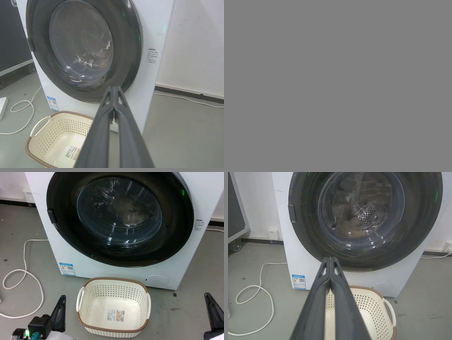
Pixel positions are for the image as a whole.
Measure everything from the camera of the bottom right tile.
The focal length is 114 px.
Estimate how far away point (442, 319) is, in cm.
57.1
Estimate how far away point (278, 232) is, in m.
1.101
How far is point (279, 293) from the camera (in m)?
0.675
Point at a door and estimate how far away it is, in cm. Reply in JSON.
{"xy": [309, 230], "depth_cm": 44.4}
